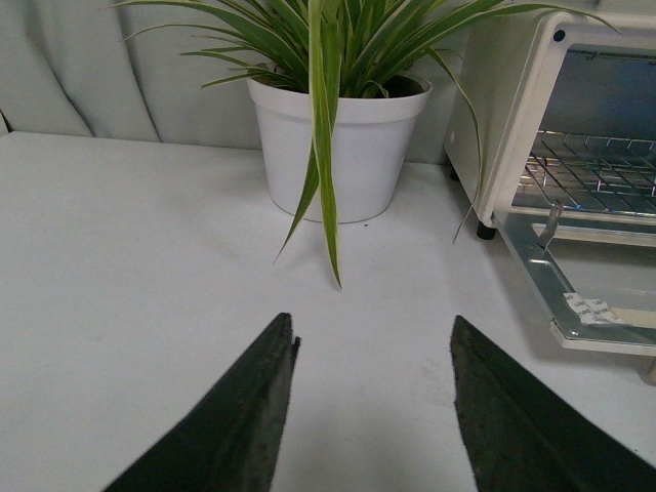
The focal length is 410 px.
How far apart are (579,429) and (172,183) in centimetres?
48.5

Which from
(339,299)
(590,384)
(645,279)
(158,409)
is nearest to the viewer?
(158,409)

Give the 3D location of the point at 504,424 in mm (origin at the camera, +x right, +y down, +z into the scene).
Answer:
(32, 31, 73)

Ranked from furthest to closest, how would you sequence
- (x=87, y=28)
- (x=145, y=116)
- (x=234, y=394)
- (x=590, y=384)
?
(x=145, y=116) > (x=87, y=28) > (x=590, y=384) > (x=234, y=394)

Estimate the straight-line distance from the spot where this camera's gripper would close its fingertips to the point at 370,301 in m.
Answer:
0.225

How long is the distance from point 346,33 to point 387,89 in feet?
0.328

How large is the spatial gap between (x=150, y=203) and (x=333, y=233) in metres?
0.248

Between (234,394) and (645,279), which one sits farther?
(645,279)

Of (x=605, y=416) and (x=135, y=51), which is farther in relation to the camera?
(x=135, y=51)

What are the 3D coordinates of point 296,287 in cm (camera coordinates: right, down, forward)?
(-2.5, 2.9, 33.5)

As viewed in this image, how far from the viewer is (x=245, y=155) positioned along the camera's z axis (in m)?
0.569

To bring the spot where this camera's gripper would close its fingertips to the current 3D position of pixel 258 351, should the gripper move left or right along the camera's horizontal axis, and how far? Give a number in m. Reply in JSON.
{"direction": "left", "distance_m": 0.024}

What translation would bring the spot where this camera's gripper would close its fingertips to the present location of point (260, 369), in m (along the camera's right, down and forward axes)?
(-0.023, 0.004, -0.025)

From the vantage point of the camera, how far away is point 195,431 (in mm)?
62

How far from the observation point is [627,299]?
1.122 ft

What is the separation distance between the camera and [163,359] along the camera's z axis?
0.866 feet

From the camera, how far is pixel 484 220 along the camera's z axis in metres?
0.379

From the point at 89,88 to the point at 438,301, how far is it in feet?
1.682

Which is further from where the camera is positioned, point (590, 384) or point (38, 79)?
point (38, 79)

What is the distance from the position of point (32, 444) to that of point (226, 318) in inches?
5.10

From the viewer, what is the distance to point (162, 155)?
55.3 cm

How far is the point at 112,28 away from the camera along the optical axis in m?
0.474

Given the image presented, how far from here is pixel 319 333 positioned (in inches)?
11.53

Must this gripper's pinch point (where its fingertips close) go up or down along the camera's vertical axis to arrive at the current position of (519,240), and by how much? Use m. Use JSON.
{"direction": "up", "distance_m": 0.028}

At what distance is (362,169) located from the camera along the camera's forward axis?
38.2 centimetres

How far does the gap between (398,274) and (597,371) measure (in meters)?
0.160

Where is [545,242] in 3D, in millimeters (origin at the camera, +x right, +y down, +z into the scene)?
(174, -8, 324)
